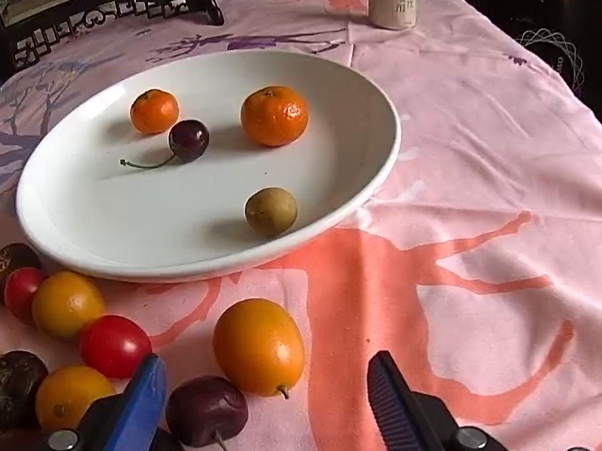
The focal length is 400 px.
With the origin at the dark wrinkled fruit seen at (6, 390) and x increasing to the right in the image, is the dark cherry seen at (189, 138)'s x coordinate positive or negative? positive
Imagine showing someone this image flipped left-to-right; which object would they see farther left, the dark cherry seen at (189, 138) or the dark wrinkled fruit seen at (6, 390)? the dark cherry
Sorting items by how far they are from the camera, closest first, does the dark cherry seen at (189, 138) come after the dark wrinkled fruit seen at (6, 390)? yes
